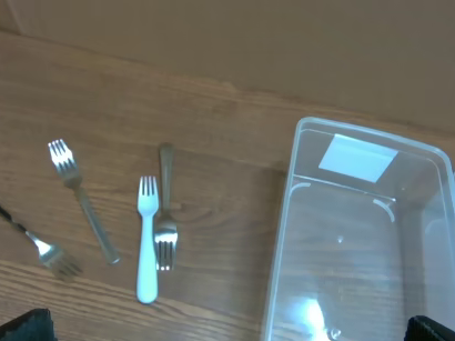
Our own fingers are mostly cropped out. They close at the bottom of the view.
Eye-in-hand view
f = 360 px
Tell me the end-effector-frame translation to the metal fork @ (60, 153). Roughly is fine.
Left: 22 centimeters; down: 8 centimeters; forward: 37 centimeters
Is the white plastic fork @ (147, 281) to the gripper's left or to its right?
Left
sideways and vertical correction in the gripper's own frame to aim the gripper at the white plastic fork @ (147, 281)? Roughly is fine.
Left: 9 centimeters; down: 18 centimeters
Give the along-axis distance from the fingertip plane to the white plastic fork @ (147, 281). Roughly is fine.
24 centimeters
